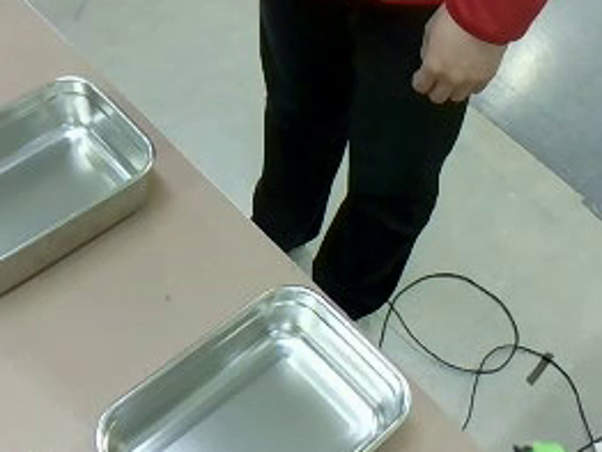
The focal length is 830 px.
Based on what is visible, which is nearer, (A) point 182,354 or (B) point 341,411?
(A) point 182,354

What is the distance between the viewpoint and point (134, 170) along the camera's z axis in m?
0.642

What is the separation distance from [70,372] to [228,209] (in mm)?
185

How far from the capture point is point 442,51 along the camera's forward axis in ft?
2.762

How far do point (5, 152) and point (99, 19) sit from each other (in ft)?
5.139

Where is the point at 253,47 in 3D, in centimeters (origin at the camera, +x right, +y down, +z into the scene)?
(-11.8, -46.2, 210.8)

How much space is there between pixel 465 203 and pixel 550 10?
85.8 cm

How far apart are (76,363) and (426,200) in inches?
31.05

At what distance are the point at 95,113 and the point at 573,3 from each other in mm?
2102

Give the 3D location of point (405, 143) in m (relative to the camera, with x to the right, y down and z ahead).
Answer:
(0.143, -0.112, 1.123)

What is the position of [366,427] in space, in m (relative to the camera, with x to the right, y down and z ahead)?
(0.046, 0.139, 0.562)

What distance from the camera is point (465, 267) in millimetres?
1773

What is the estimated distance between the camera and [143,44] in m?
2.070

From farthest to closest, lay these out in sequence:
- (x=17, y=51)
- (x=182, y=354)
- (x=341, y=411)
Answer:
(x=17, y=51), (x=341, y=411), (x=182, y=354)

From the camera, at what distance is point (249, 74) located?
204.9 cm

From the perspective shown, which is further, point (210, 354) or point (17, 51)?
point (17, 51)

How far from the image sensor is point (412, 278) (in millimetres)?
1740

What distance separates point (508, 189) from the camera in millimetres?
1924

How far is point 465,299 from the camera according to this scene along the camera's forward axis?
5.659 feet

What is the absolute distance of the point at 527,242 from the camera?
6.037 ft

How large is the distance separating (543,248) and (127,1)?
1254mm

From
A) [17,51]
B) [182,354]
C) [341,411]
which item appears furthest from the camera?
[17,51]
